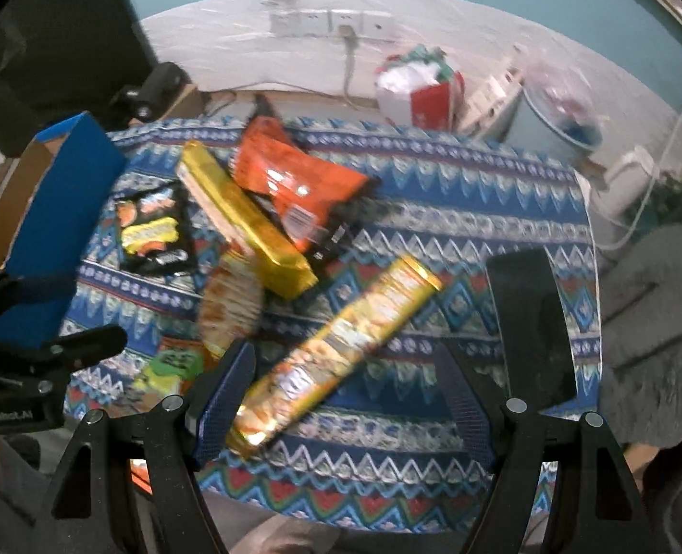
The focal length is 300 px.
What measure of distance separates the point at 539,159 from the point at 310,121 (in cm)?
28.0

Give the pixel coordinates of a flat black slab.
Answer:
(529, 328)

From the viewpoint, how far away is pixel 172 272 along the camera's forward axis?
26.8 cm

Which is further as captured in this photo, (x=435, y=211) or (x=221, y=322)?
(x=435, y=211)

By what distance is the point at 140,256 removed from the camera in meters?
0.252

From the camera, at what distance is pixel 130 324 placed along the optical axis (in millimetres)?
254

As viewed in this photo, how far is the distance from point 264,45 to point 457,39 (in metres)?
0.550

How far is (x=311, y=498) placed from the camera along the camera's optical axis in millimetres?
183

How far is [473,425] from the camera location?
0.074 m

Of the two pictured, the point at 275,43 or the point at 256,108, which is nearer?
the point at 256,108

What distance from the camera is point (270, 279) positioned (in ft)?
0.809

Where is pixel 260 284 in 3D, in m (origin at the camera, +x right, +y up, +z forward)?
(-0.063, -0.006, 0.226)

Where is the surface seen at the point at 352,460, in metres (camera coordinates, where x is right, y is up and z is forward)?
(0.008, -0.147, 0.205)

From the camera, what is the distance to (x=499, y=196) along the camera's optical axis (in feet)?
0.930

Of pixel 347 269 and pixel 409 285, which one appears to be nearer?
pixel 409 285

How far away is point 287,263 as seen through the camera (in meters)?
0.245

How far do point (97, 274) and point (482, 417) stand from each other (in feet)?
1.240

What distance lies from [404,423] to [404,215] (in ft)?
0.643

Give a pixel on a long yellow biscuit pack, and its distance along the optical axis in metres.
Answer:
(337, 347), 0.221 metres
